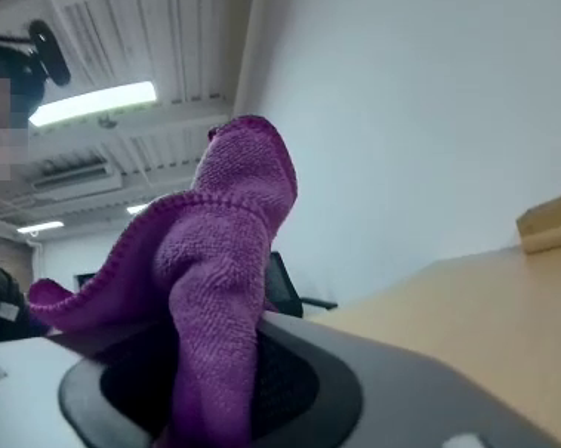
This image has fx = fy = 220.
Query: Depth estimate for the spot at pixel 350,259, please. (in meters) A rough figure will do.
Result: 1.3 metres
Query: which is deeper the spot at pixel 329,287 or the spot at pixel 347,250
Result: the spot at pixel 329,287
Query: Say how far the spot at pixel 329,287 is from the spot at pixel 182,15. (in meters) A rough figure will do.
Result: 2.3 metres
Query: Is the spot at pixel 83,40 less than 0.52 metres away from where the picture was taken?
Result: no
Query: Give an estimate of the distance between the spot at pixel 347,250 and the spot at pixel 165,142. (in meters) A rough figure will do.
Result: 2.7 metres
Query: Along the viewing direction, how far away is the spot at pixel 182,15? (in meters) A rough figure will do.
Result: 1.2 metres
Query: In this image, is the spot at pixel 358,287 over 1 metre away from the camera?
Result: yes
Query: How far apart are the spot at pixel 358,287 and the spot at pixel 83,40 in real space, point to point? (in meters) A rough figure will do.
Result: 2.6 metres
